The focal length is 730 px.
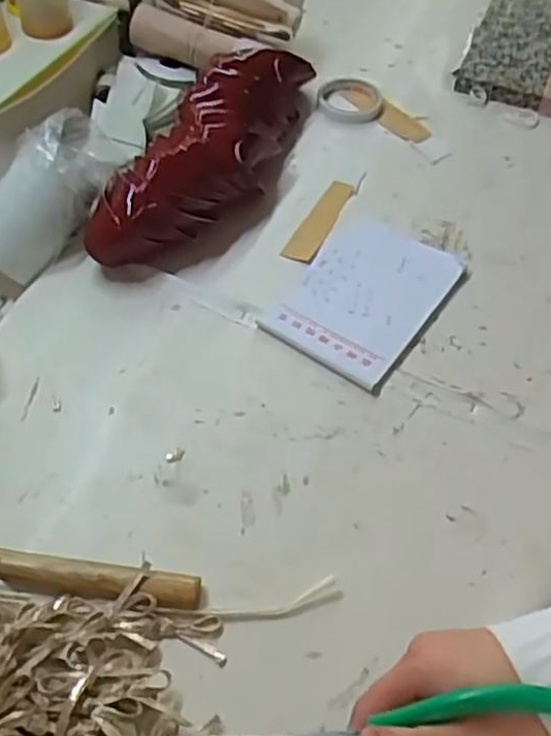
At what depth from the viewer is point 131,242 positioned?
0.792 meters

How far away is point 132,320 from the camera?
789 millimetres

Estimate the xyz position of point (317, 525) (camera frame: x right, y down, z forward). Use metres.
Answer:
(0.037, 0.140, 0.651)

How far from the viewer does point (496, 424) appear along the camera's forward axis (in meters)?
0.721

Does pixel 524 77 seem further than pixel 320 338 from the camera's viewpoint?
Yes

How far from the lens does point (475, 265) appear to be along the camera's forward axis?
33.83 inches

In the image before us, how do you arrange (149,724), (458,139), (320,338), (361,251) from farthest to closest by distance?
(458,139), (361,251), (320,338), (149,724)

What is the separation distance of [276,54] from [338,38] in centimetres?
23.4

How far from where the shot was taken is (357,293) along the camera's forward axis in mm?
814

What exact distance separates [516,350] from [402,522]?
9.83 inches

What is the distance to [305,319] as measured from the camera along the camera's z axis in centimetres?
78.9

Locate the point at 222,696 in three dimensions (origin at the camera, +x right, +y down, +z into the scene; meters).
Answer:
(-0.040, 0.250, 0.559)

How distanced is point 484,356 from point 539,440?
4.37 inches

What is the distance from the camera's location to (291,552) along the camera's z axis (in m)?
0.634

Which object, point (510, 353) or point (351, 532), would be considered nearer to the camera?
point (351, 532)

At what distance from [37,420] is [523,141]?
2.433ft

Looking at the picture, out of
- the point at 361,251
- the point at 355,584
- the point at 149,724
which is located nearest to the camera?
the point at 149,724

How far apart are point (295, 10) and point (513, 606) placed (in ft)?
2.868

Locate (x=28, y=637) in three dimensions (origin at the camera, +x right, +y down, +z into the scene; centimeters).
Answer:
(-18.7, 20.3, 55.5)

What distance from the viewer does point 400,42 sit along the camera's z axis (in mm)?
1190

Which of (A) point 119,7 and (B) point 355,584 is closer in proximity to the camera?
(B) point 355,584

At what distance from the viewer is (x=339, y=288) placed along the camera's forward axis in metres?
0.823

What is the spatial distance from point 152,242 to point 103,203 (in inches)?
2.52
